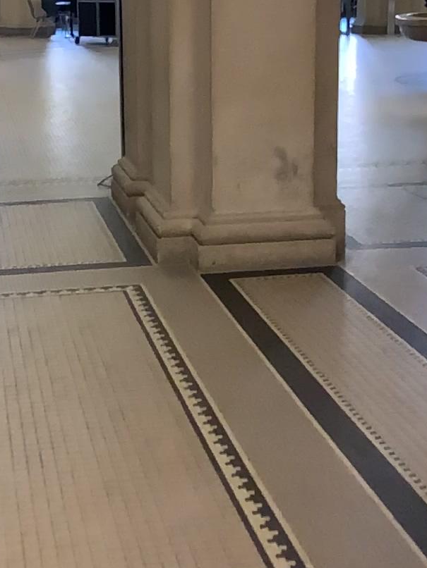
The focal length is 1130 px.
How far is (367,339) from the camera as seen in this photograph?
184 inches

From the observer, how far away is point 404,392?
4128mm

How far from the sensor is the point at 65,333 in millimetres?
4678

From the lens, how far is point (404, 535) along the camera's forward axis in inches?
124

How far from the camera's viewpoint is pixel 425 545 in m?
3.11

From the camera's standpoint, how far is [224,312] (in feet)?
16.3

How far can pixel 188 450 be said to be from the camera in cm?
364

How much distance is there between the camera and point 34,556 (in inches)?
118
